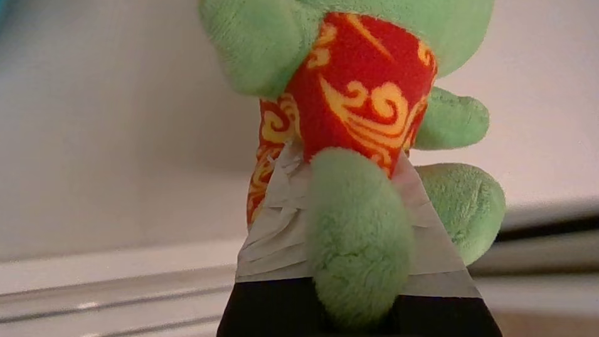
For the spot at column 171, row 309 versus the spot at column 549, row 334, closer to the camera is the spot at column 171, row 309.
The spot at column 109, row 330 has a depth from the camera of 0.575 metres.
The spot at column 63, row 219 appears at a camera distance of 0.206 metres.
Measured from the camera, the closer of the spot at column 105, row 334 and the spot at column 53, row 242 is the spot at column 53, row 242.
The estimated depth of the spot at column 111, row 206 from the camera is 0.213 metres.
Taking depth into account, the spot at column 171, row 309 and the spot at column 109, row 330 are 0.086 metres apart.
